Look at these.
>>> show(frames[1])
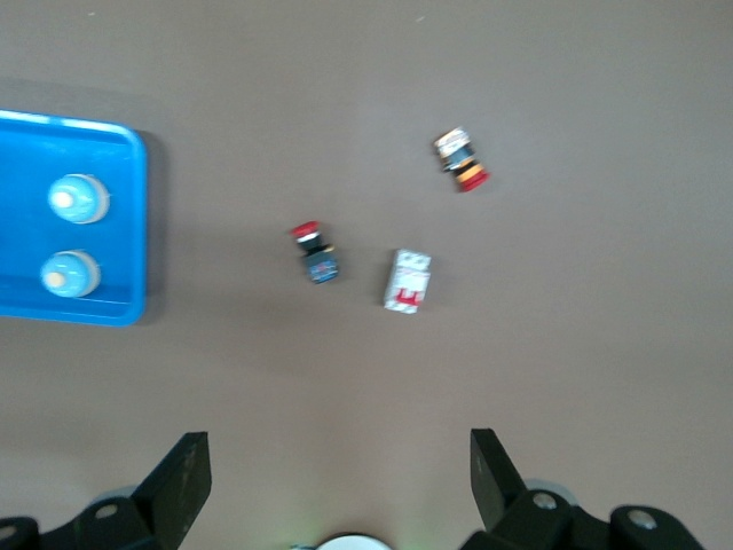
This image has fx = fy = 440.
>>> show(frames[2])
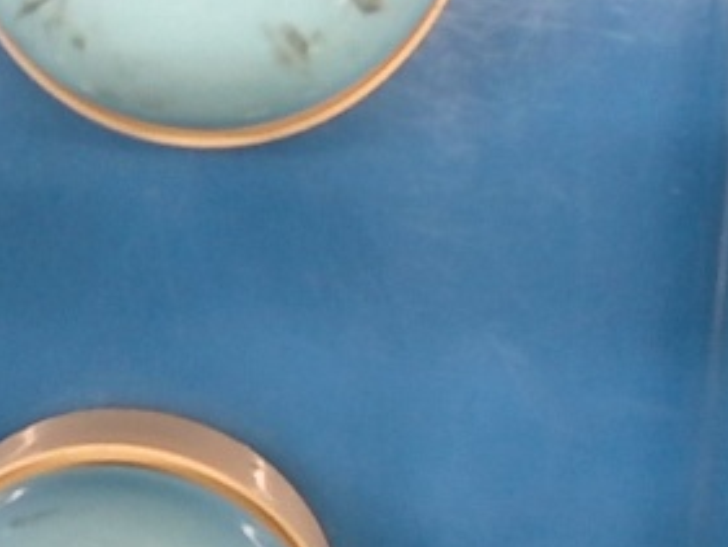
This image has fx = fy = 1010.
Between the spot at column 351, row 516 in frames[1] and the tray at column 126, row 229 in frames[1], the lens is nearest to the tray at column 126, row 229 in frames[1].
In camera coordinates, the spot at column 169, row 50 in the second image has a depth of 9.8 centimetres.
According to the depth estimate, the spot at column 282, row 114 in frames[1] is 56.7 centimetres from the camera.
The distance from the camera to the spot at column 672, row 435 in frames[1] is 66.9 centimetres.
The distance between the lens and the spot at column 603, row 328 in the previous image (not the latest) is 63.2 centimetres.
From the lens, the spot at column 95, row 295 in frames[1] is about 61.0 centimetres away.
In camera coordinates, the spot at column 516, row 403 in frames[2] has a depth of 14.7 centimetres.
